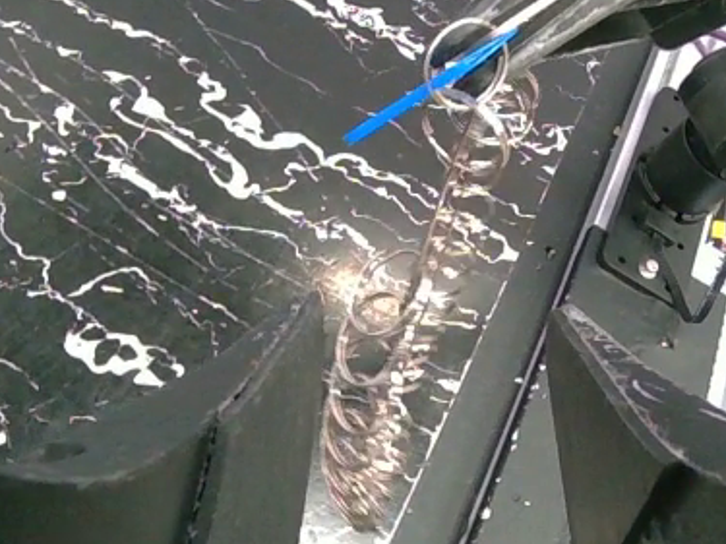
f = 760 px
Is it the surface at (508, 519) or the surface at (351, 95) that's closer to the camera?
the surface at (508, 519)

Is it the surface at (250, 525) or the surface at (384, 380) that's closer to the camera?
the surface at (250, 525)

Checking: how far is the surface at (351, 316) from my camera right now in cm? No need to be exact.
46 centimeters

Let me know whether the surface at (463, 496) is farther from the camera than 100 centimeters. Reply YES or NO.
NO

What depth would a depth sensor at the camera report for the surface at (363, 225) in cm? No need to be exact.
49 centimeters

